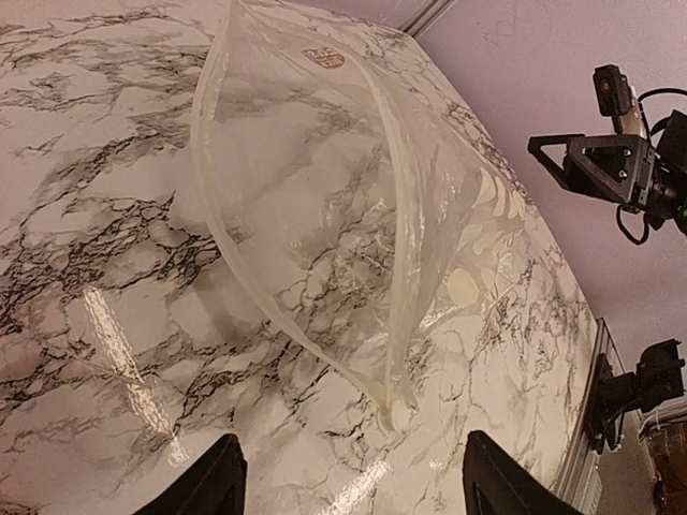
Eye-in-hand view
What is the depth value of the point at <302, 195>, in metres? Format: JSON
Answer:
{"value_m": 0.272}
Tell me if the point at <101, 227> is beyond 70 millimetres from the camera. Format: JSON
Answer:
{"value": true}
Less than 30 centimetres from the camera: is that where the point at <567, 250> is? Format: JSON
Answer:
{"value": false}
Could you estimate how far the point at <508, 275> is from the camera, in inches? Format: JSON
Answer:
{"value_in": 16.5}
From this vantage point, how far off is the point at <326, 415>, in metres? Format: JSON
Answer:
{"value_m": 0.207}
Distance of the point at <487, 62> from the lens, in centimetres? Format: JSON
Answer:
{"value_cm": 60.3}
